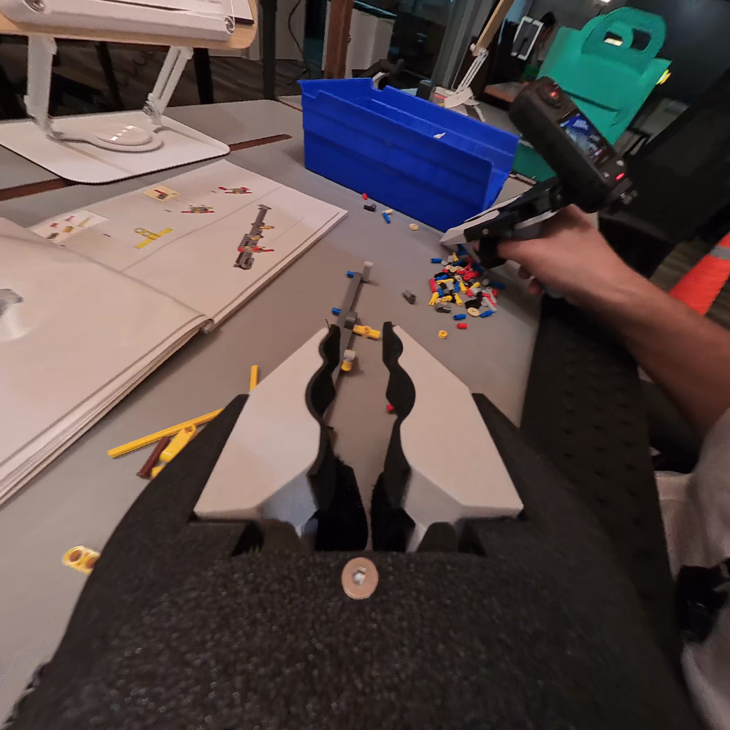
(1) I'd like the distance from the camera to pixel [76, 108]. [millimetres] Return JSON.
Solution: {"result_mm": 1703}
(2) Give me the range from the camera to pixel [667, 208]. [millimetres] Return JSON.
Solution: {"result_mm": 891}
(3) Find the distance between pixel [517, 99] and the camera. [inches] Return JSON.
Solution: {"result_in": 10.2}
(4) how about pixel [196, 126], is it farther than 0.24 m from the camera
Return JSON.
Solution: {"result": true}
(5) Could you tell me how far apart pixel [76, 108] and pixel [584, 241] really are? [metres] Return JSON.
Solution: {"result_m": 2.641}
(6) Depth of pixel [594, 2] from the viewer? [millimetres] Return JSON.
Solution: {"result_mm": 3923}
